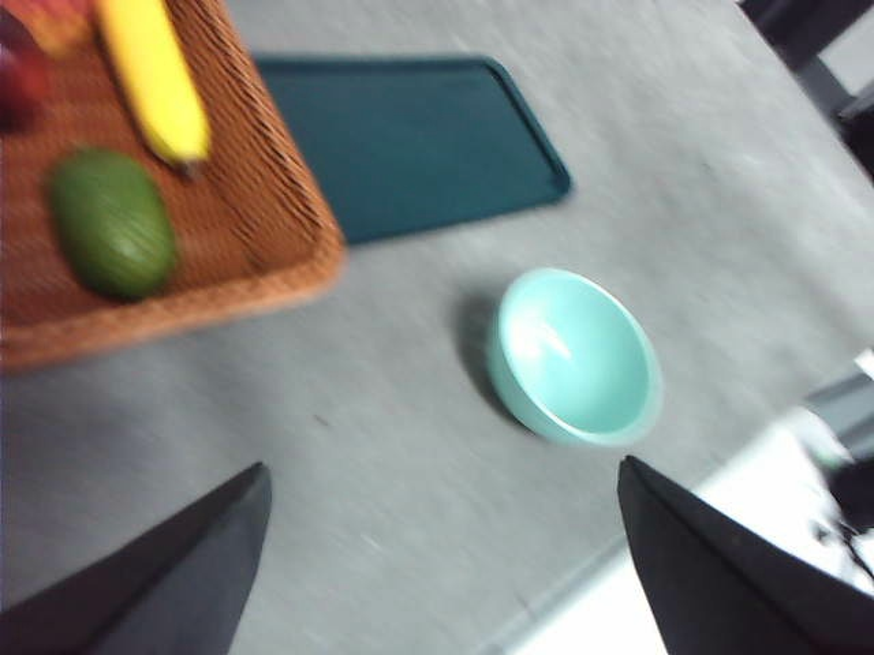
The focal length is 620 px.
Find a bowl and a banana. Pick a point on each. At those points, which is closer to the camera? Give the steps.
Bowl: at (575, 371), depth: about 45.7 cm
Banana: at (138, 30), depth: about 36.6 cm
Depths: 36.6 < 45.7
Closer: banana
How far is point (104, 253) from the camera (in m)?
0.29
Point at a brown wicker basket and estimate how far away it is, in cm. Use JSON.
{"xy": [260, 238], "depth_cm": 37.7}
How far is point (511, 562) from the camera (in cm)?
37.7
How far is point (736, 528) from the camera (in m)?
0.09
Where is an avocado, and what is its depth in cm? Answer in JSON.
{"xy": [114, 225], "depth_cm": 29.6}
